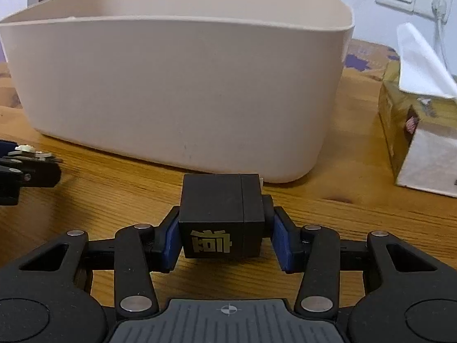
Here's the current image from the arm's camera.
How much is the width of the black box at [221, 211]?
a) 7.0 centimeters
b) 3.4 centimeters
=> b
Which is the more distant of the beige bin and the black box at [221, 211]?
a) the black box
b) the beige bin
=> b
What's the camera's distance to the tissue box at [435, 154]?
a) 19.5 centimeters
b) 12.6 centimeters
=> a
